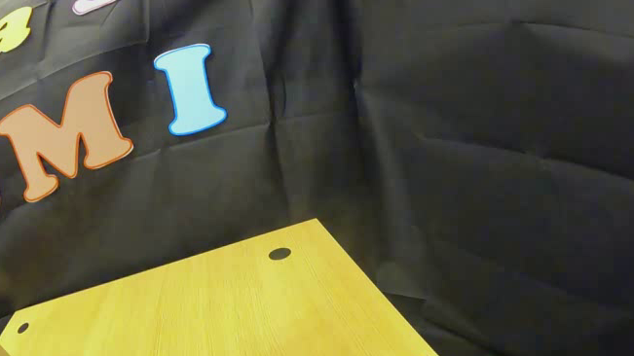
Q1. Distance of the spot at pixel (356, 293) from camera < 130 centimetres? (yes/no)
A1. Yes.

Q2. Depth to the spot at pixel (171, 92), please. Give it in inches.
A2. I'd say 33.2 inches.

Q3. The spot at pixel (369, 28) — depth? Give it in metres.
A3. 0.932 metres or so.

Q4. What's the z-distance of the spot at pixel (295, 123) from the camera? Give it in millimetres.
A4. 1016 millimetres.

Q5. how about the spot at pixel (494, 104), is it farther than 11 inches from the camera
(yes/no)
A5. Yes.

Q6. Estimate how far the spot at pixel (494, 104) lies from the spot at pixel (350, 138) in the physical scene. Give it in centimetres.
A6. About 53.7 centimetres, straight-line.

